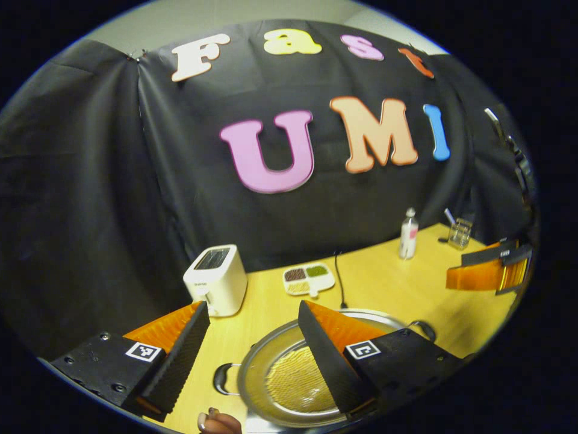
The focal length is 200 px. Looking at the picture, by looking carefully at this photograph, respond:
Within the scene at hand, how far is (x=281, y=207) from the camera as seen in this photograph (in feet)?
2.247

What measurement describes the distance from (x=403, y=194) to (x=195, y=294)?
812mm

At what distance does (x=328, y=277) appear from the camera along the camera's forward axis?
0.568 m

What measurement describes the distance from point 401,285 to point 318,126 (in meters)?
0.619

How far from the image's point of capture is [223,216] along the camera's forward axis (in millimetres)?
688

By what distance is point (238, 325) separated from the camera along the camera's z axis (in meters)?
0.419

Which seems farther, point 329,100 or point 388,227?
point 388,227

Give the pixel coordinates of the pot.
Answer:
(253, 374)

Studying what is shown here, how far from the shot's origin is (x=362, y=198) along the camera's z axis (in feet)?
2.206

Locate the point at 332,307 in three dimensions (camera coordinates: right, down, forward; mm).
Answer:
(125, 265, 449)

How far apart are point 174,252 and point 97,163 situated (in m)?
0.454

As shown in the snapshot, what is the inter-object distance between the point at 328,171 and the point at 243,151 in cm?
30.1

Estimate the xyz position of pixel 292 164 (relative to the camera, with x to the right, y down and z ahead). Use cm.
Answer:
(1.6, -20.1, 63.1)

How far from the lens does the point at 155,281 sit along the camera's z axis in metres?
0.455

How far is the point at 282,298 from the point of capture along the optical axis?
521mm

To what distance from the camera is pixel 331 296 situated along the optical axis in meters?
0.494

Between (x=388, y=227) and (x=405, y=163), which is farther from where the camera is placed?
(x=388, y=227)
